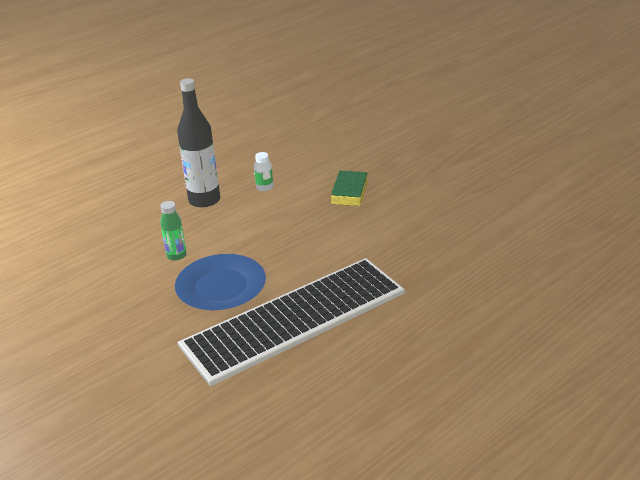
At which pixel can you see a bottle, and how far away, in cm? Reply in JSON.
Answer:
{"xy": [263, 172], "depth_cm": 197.0}

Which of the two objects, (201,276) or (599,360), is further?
(201,276)

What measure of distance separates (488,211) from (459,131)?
38.2cm

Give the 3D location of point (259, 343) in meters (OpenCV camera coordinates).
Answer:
(-0.111, 0.190, 1.537)

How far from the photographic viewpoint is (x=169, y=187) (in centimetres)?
203.3

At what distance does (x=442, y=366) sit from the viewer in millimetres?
1491

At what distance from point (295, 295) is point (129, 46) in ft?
4.852

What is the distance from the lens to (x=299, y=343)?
155.3cm

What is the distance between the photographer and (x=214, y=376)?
4.844 ft

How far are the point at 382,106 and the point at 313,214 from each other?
22.19 inches

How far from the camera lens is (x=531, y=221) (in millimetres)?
1846

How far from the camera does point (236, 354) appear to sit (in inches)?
59.67

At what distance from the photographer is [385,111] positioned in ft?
7.579

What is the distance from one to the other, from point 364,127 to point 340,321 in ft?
2.617

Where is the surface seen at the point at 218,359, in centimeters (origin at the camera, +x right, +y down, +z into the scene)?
(-18.3, 21.5, 150.7)

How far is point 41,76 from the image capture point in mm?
2610

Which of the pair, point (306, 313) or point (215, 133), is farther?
point (215, 133)

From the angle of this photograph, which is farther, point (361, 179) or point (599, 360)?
point (361, 179)
